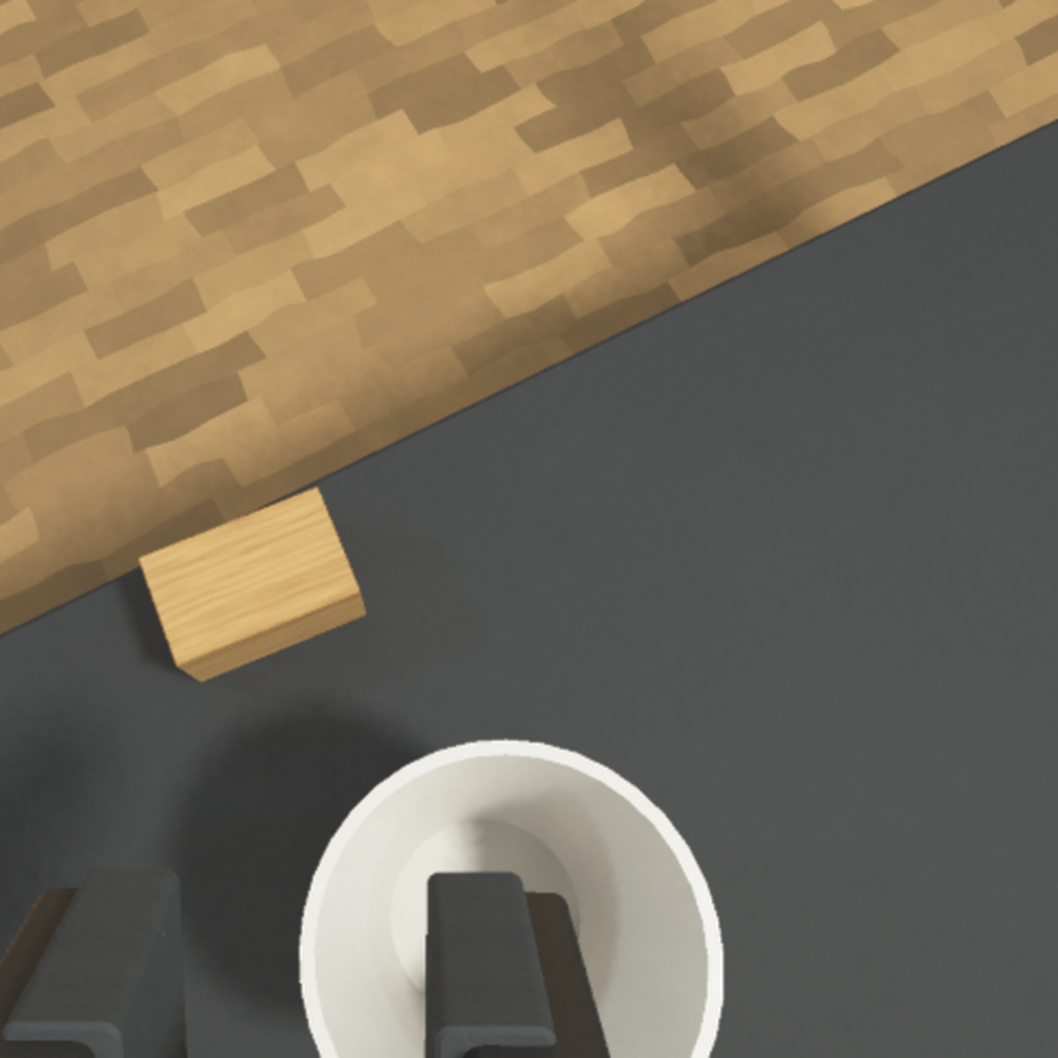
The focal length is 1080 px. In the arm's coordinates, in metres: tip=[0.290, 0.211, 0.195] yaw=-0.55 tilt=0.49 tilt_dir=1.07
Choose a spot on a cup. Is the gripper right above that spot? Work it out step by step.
Cup: at (552, 847)
Going straight down, the gripper lands at: (372, 889)
Error right in the image ≈ 0.050 m
Error up in the image ≈ 0.011 m
Image right, in the arm's axes = (cos(yaw), sin(yaw)) = (cos(-0.55), sin(-0.55)) = (0.853, -0.523)
Image up, in the arm's axes = (-sin(yaw), cos(yaw)) = (0.523, 0.853)
Move = error right × image right + error up × image up = 0.050 × (0.853, -0.523) + 0.011 × (0.523, 0.853) = (0.048, -0.017) m
Goal = tip + move = (0.290, 0.211) + (0.048, -0.017) = (0.338, 0.194) m
Distance to move = √(0.048² + (-0.017)²) = 0.051 m
Lined up (within 0.02 m)? 0.051 ≥ 0.02, so no
